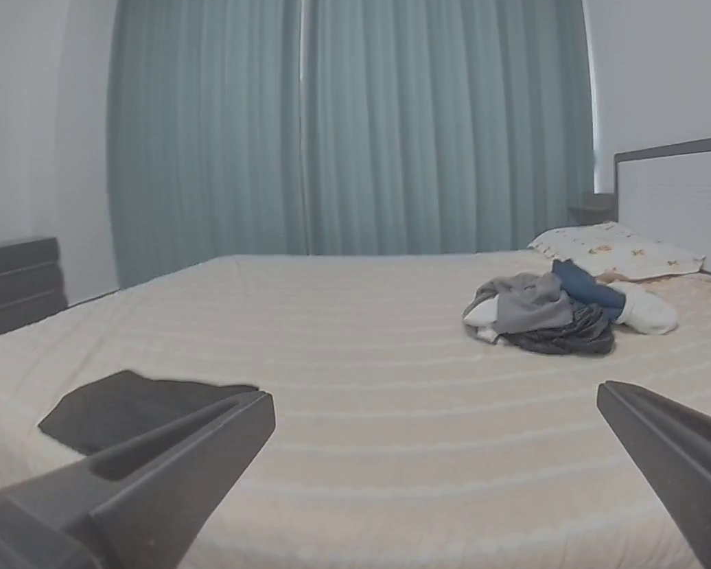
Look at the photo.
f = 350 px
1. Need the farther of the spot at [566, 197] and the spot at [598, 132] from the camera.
the spot at [566, 197]
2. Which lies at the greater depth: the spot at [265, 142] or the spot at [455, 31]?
the spot at [265, 142]
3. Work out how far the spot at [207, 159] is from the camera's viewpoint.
about 218cm
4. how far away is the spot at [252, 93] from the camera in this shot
about 199cm
